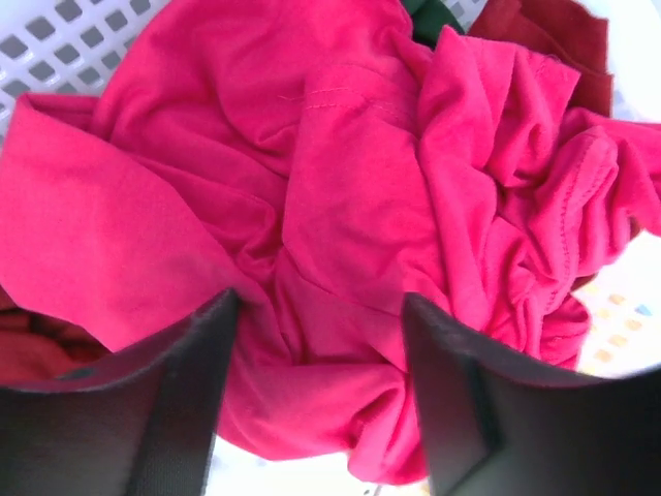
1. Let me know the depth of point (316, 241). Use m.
0.148 metres
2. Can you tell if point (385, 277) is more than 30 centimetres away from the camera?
nope
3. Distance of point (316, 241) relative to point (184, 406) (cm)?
7.3 centimetres
